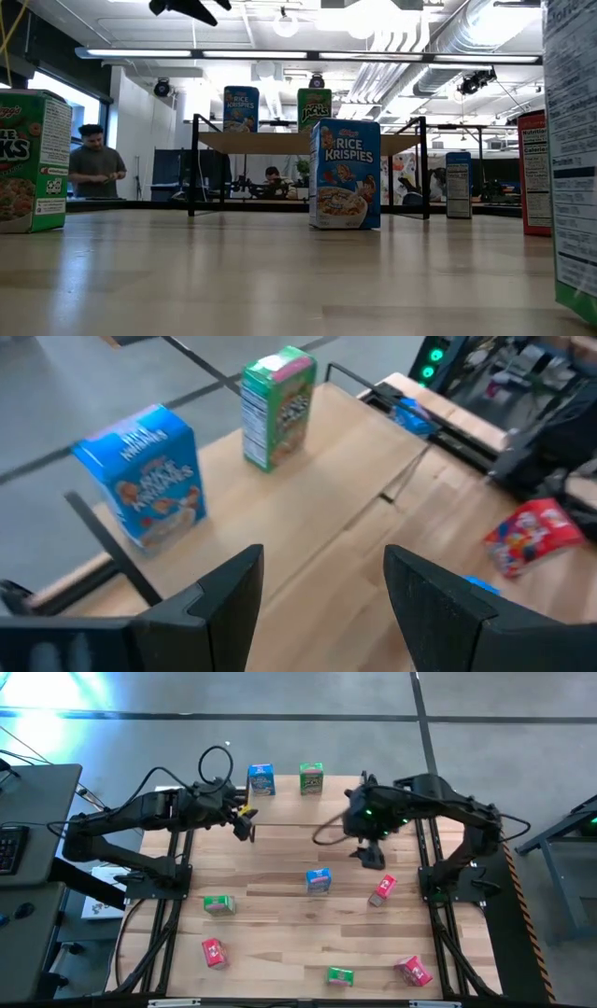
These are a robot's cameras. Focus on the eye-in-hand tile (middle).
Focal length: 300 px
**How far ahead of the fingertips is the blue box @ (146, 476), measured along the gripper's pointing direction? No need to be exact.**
5in

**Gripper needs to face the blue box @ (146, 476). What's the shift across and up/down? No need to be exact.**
left 5in and up 0in

